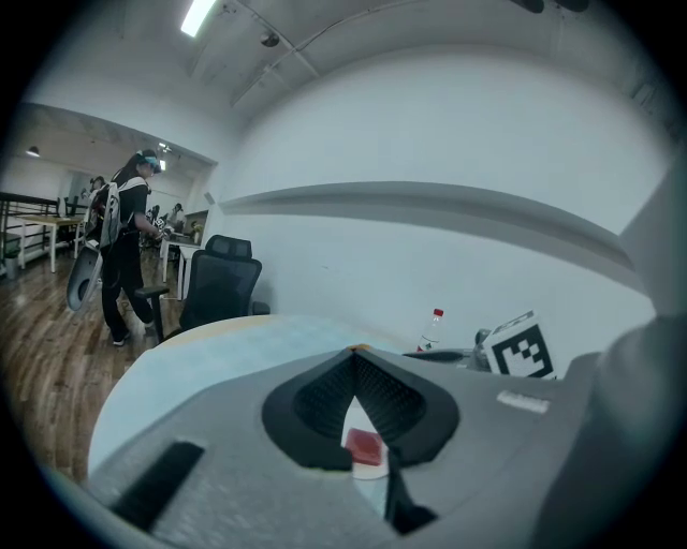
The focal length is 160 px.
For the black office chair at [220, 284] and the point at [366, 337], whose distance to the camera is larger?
The black office chair at [220, 284], I'd say.
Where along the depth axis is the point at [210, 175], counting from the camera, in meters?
About 2.010 m.
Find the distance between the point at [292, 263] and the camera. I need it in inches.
47.9 in, roughly.
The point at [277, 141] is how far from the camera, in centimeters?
I'd estimate 127.4 cm.
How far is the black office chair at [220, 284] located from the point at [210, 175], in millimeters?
Approximately 2447 mm.
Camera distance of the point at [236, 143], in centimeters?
The point at [236, 143] sits about 191.2 cm away.
